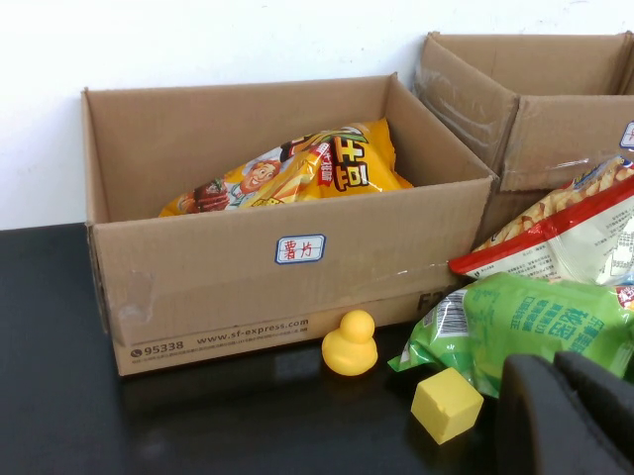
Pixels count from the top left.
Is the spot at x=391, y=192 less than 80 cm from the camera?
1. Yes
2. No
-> 1
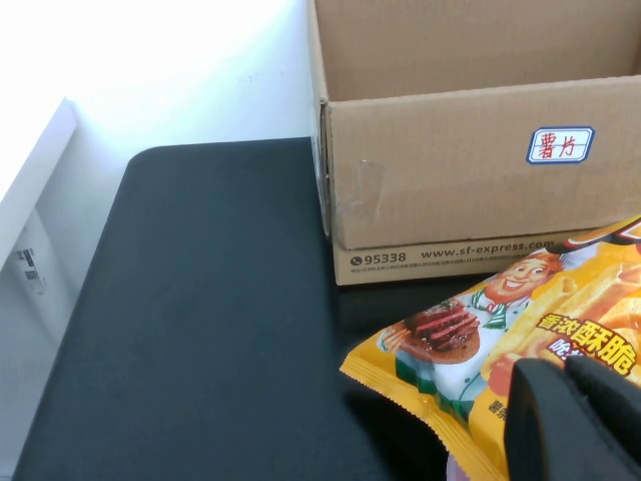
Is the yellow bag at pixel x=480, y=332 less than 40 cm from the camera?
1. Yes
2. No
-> 1
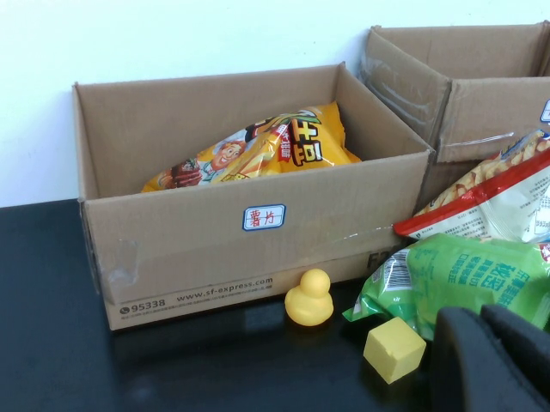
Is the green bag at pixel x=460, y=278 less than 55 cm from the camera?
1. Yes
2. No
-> 1
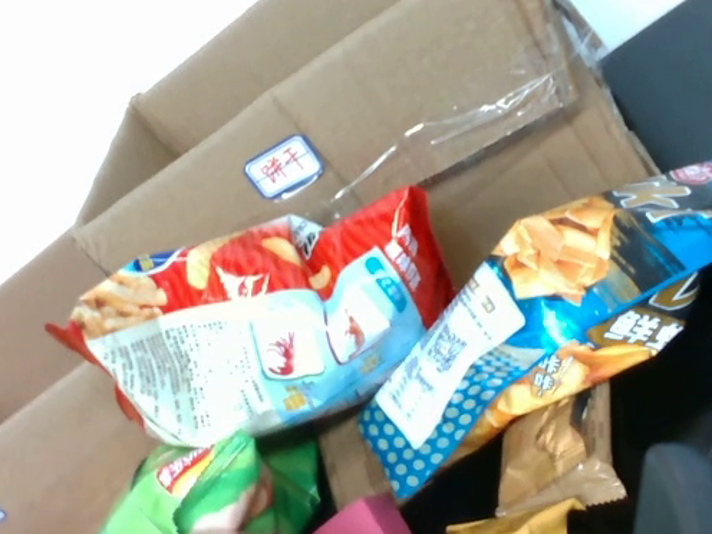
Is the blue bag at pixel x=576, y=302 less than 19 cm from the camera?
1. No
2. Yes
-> 1
